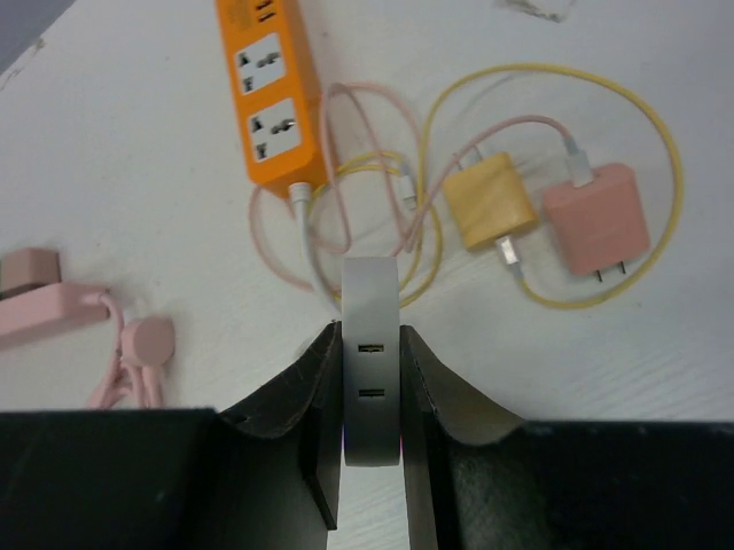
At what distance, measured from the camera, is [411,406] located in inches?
3.18

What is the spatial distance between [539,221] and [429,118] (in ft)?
0.307

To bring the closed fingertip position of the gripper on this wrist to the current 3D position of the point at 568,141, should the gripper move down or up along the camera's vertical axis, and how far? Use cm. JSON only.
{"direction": "up", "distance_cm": 8.4}

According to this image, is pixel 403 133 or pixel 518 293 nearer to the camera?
pixel 518 293

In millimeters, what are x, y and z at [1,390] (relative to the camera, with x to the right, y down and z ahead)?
(-343, 99, 408)

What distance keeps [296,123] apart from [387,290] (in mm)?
179

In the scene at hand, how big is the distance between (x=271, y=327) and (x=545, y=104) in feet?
0.735

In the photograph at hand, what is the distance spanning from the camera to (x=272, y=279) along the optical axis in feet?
1.035

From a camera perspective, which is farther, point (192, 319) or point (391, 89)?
point (192, 319)

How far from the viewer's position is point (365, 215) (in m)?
0.294

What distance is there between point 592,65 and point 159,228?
1.046ft

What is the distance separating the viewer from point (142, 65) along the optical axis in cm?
36.7

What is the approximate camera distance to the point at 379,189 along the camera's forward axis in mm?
291

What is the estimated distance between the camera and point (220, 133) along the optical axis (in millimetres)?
337

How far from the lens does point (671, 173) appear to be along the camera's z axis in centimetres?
23.6

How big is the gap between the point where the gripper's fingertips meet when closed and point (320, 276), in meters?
0.144

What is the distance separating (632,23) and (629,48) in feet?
0.047

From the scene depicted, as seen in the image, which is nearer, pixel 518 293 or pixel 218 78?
pixel 518 293

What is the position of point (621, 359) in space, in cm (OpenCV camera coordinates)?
(13.1, 4.1, 24.0)

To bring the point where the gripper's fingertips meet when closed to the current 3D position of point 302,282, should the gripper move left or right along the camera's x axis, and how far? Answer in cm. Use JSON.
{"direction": "left", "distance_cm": 4.9}

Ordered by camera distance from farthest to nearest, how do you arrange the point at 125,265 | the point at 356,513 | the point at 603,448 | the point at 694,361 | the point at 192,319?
the point at 125,265 > the point at 192,319 > the point at 356,513 > the point at 694,361 > the point at 603,448

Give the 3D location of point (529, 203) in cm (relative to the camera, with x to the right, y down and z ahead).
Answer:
(8.2, -4.2, 24.0)

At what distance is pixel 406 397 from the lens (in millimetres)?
86

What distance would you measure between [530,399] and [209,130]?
29.4 cm

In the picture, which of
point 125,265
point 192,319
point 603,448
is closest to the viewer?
point 603,448

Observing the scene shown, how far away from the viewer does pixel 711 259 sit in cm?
22.9

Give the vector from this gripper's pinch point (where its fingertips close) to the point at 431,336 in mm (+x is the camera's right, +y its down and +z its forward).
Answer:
(35, 15, 126)
